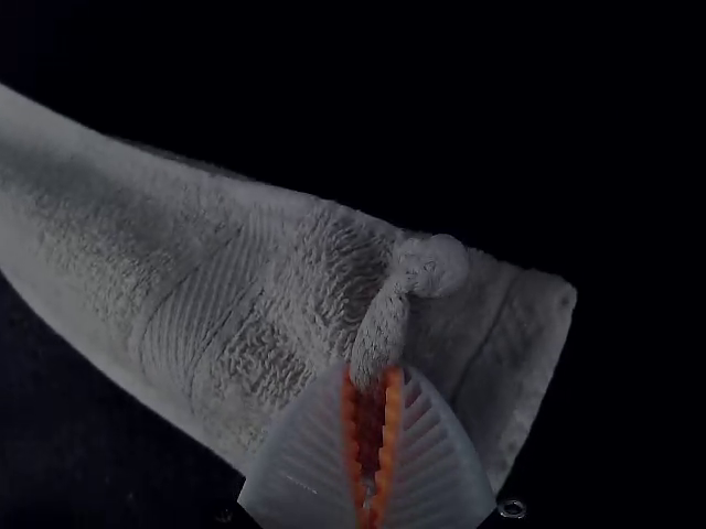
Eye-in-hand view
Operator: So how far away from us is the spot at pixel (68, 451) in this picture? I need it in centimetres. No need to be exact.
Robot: 28 cm
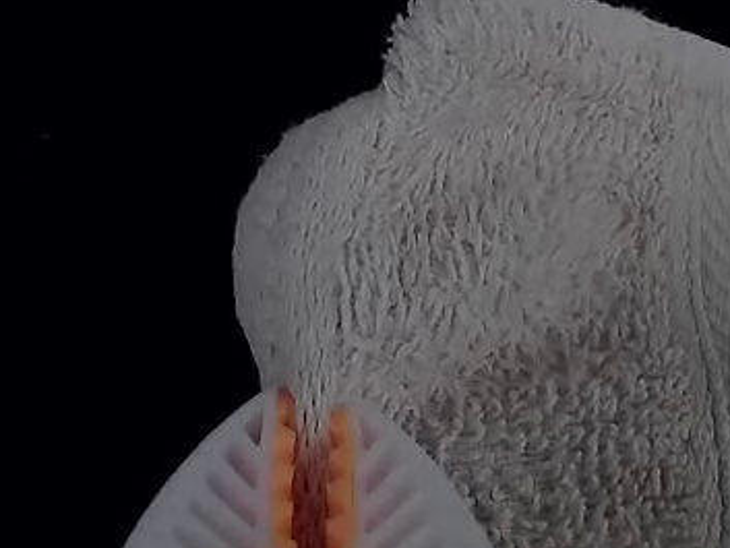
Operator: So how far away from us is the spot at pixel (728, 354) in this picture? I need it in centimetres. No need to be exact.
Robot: 16 cm
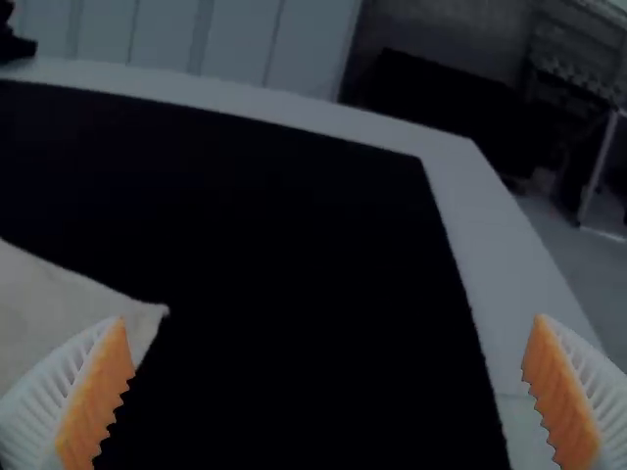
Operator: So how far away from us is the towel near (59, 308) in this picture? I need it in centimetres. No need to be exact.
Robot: 37 cm
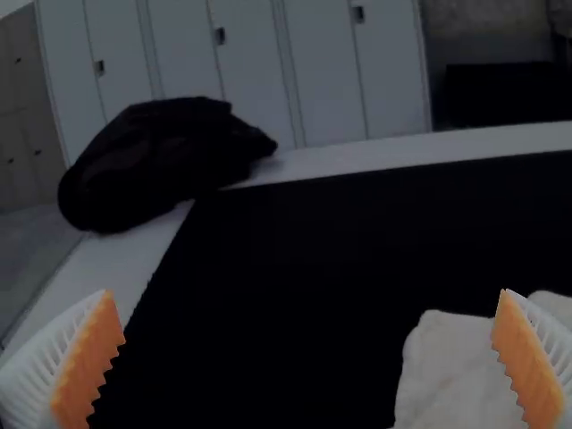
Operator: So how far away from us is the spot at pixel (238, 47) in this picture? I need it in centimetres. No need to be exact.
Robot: 335 cm
